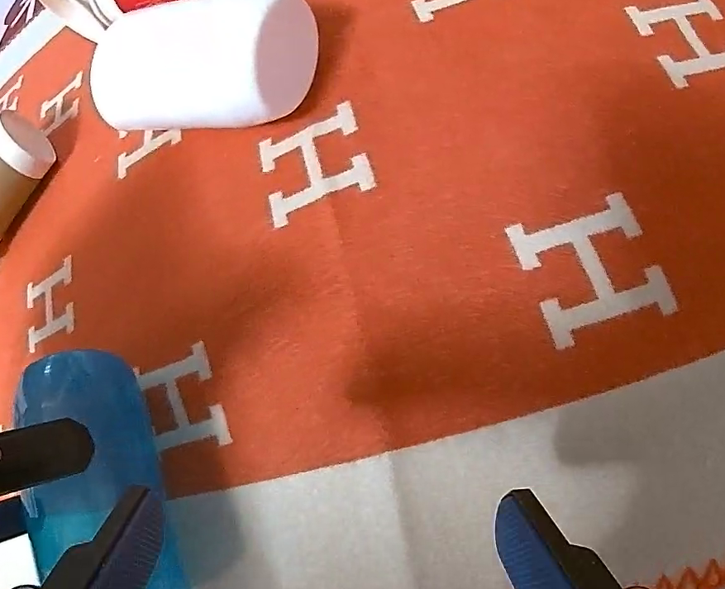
**Question:** Which one is more in the foreground, the spot at (304, 349) or the spot at (37, 318)?
(1) the spot at (37, 318)
(2) the spot at (304, 349)
**Answer:** 2

**Question:** Estimate the distance that separates the spot at (297, 202) and the cup @ (95, 461).
(1) 13 centimeters
(2) 26 centimeters
**Answer:** 1

**Question:** The spot at (588, 505) is how far from the spot at (304, 349)?
(1) 12 centimeters
(2) 6 centimeters
**Answer:** 1

**Question:** How much deeper does the spot at (297, 202) sit in the image than the cup @ (95, 461)?
(1) 5 centimeters
(2) 9 centimeters
**Answer:** 1

**Question:** What depth would a depth sensor at the camera report for the spot at (588, 505)?
(1) 15 centimeters
(2) 29 centimeters
(3) 7 centimeters
**Answer:** 1

**Question:** Does the camera see the spot at (399, 434) at a greater distance than the spot at (16, 570)?
(1) Yes
(2) No
**Answer:** 2

**Question:** If I'm looking through this camera, how far away is the spot at (120, 415)?
(1) 43 centimeters
(2) 17 centimeters
(3) 27 centimeters
(4) 11 centimeters
**Answer:** 2

**Question:** Roughly how far is the spot at (37, 318) from the spot at (120, 415) in the actual scene?
(1) 27 centimeters
(2) 7 centimeters
(3) 14 centimeters
**Answer:** 3

